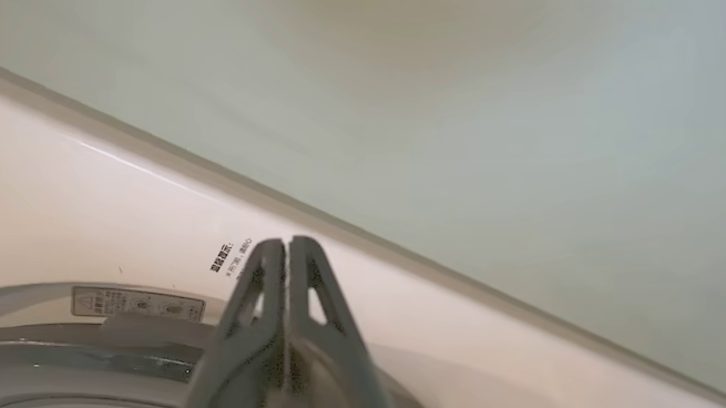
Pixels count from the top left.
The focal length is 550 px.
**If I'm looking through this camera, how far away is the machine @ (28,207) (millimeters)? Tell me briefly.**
From the viewpoint of this photo, the machine @ (28,207) is 250 millimeters away.

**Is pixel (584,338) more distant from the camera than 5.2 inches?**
yes

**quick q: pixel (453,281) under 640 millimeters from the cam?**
yes

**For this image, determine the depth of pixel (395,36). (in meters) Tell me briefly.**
Looking through the camera, pixel (395,36) is about 0.213 meters away.

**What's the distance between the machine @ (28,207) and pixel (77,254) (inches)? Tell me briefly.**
The distance separating the machine @ (28,207) and pixel (77,254) is roughly 1.4 inches.

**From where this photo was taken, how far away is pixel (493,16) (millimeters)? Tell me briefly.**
Pixel (493,16) sits 211 millimeters from the camera.

